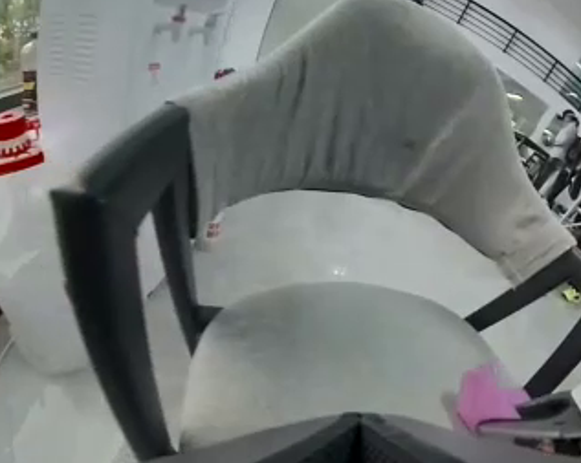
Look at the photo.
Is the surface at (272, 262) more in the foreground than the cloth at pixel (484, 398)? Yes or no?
no
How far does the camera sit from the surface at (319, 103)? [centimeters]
31.1 cm
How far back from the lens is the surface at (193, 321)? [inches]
11.8 in
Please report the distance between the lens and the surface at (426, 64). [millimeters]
317 mm
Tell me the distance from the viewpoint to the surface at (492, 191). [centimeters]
34.4 cm
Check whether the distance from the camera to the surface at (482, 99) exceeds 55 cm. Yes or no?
no
